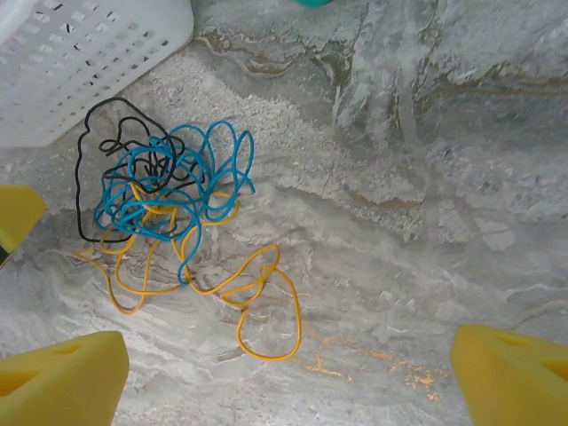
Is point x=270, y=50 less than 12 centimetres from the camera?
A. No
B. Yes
A
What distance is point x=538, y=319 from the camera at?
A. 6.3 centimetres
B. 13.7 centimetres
B
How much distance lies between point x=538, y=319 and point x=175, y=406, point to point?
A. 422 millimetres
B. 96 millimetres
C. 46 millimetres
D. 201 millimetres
D
